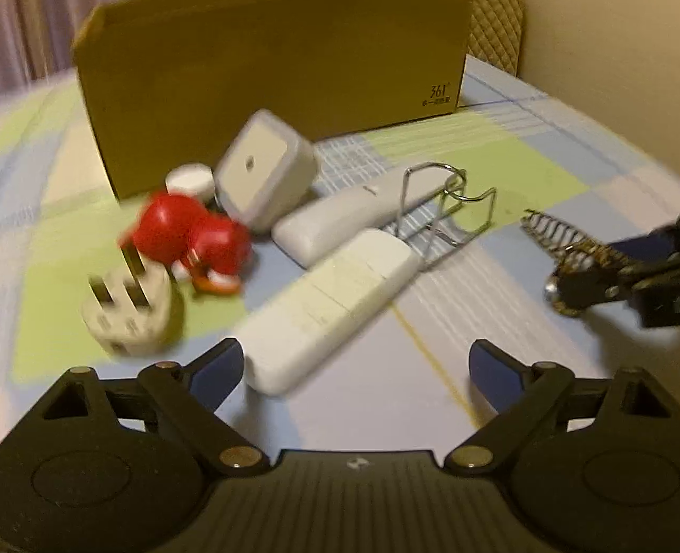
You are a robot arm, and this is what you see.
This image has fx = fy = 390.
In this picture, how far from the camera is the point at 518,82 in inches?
18.1 inches
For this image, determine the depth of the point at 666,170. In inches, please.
12.6 inches
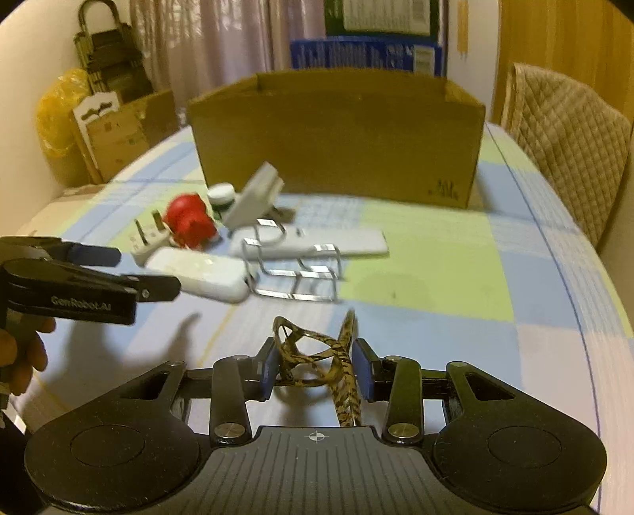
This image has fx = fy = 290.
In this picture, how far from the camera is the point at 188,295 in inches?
9.3 inches
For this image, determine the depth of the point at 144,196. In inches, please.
15.4 inches
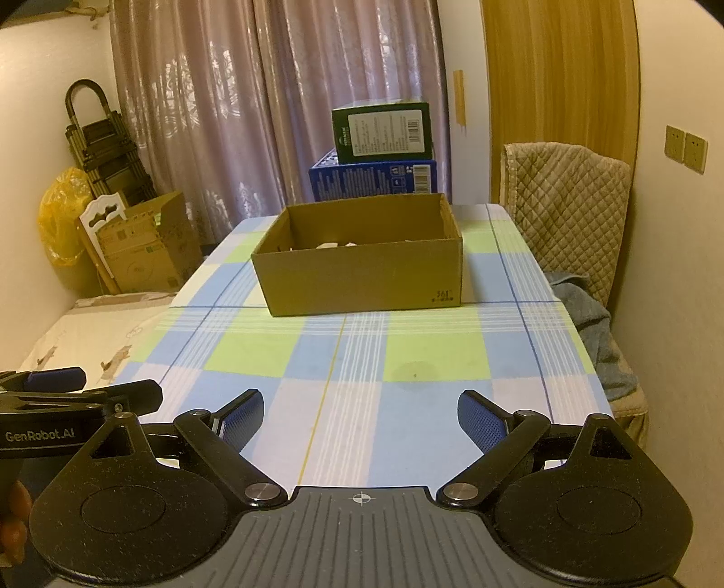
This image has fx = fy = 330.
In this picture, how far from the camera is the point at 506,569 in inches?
1.4 inches
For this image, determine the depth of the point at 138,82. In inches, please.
52.3 inches
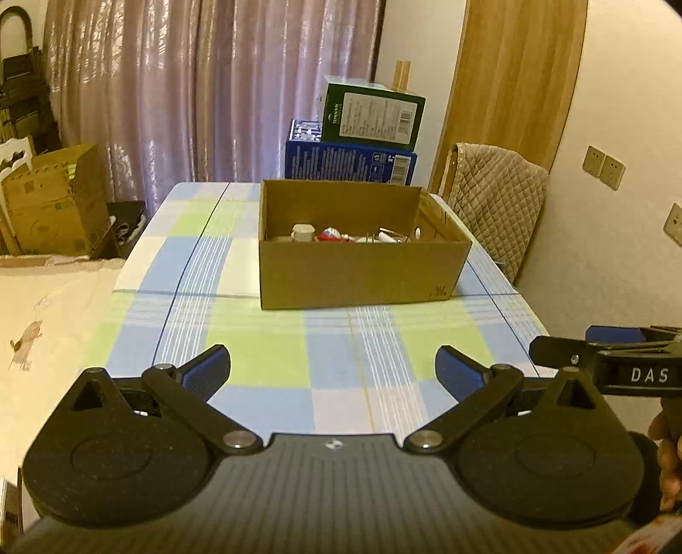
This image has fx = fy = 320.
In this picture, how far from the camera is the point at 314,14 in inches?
45.0 inches
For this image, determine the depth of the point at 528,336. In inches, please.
19.7 inches
